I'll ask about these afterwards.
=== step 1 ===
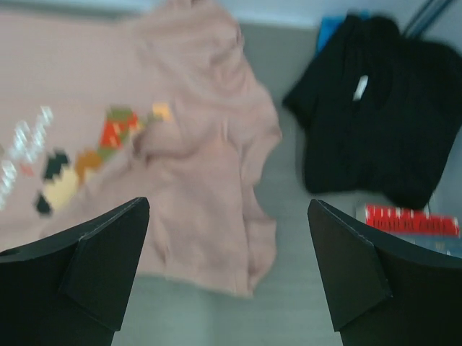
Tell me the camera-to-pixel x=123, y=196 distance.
about 34.6 centimeters
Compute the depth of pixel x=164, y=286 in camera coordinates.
about 31.8 centimeters
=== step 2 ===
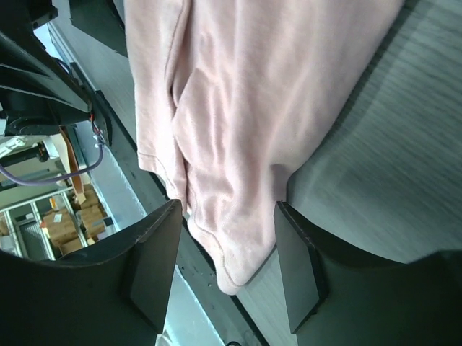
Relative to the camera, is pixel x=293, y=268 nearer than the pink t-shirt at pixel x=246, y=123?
yes
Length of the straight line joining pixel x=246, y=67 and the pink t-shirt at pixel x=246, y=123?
about 3.1 centimeters
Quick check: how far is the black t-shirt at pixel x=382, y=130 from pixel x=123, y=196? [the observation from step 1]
about 34.1 centimeters
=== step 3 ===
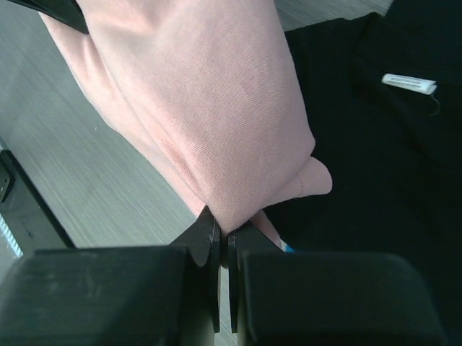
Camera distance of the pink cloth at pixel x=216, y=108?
about 11.5 centimeters
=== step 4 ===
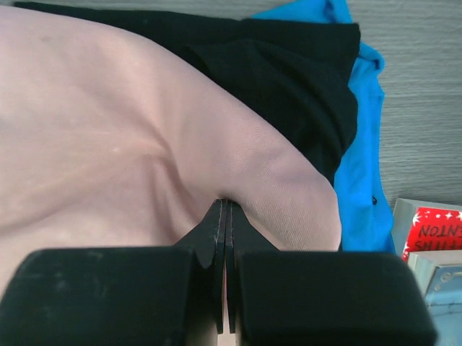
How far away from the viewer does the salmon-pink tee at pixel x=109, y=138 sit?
about 15.3 centimeters
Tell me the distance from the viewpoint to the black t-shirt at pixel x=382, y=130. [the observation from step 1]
about 36.6 centimeters
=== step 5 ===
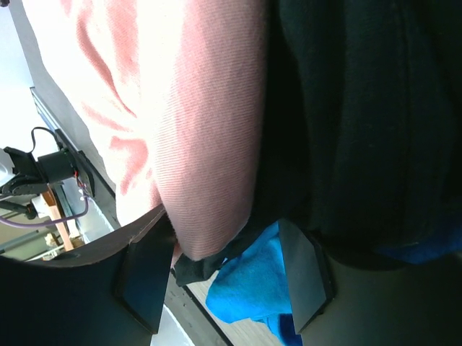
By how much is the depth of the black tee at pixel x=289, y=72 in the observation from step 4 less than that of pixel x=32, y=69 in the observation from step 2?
5.9 centimeters
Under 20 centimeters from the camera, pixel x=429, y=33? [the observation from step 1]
no
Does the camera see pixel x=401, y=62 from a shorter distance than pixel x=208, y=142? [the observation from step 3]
no
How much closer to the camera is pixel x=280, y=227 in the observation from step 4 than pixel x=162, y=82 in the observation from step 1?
27.8 centimeters
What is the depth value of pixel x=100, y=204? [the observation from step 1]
about 33.9 centimeters
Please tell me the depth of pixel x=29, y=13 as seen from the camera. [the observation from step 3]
about 46.0 centimeters
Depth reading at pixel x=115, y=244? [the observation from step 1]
about 10.9 centimeters
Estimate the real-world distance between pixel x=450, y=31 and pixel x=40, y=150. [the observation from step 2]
about 165.5 centimeters
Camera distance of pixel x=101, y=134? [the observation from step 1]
about 37.2 centimeters
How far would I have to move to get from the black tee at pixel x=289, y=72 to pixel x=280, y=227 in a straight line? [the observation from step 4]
about 8.7 centimeters
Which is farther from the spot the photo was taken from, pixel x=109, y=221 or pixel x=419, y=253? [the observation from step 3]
pixel x=109, y=221
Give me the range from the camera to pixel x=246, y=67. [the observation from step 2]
about 15.0 centimeters
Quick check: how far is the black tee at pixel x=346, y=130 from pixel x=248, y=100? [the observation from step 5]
about 2.9 centimeters
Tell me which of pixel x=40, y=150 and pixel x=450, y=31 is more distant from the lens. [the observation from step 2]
pixel x=40, y=150
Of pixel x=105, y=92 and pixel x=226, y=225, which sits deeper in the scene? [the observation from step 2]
pixel x=105, y=92
